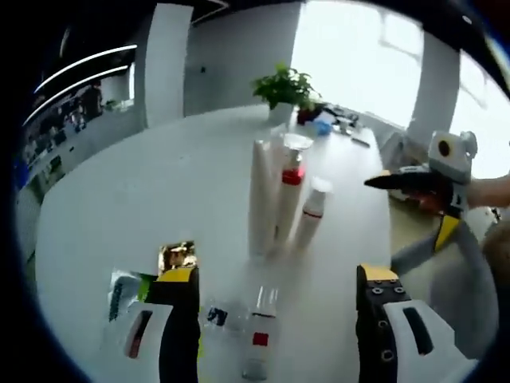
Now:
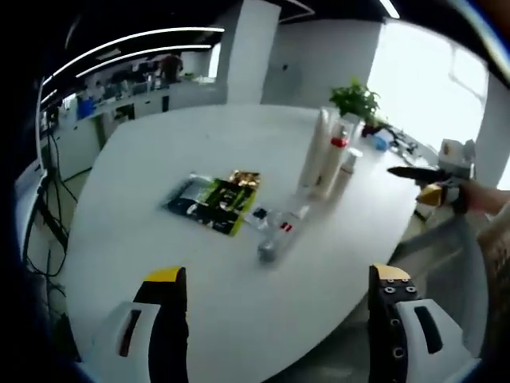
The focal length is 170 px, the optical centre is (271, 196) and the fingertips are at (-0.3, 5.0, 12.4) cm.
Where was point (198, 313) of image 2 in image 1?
out of view
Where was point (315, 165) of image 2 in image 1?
[267, 221]
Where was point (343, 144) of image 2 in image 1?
[300, 176]
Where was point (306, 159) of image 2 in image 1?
[251, 214]
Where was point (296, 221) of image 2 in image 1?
[270, 322]
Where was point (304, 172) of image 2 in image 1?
[253, 235]
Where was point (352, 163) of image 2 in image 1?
[320, 202]
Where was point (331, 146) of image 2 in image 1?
[283, 187]
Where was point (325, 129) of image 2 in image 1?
[269, 168]
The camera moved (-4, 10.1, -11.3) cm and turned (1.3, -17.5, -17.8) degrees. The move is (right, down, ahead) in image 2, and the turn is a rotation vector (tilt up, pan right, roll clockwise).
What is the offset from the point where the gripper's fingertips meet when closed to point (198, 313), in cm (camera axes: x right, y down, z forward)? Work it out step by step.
In image 1: out of view, so can't triangulate
Depth by eye ~ 15.0 cm
Right of the camera ~ -8.6 cm
Down from the camera ~ 13.7 cm
From the fingertips = (right, down, depth) - fingertips = (-8.6, 13.7, 15.0) - (-0.3, 5.0, 12.4) = (-8.3, 8.7, 2.6) cm
Between the fingers? no
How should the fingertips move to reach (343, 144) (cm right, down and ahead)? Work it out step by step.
In image 1: (300, 176)
Lens distortion: too large to triangulate
Depth by eye ~ 29.2 cm
Right of the camera ~ 13.9 cm
Down from the camera ~ -10.0 cm
From the fingertips = (right, down, depth) - fingertips = (13.9, -10.0, 29.2) - (-0.3, 5.0, 12.4) = (14.2, -15.0, 16.8) cm
Between the fingers? no
